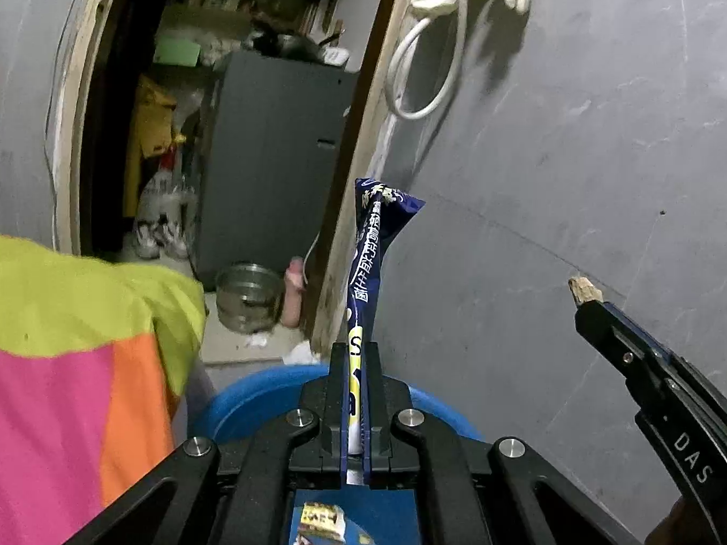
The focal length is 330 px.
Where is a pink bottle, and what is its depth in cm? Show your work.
Position in the image: (293, 278)
Edges: (290, 327), (296, 257)
Span in the image = sqrt((296 - 290)^2 + (327 - 257)^2) = 70 px
True span ≈ 23.6 cm
Distance = focal length * true span / span in the image = 330 * 23.6 / 70 = 111.3 cm
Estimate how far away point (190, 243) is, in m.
1.243
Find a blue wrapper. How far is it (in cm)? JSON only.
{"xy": [385, 208], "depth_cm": 14.7}
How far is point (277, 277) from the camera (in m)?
1.063
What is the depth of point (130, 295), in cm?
17.8
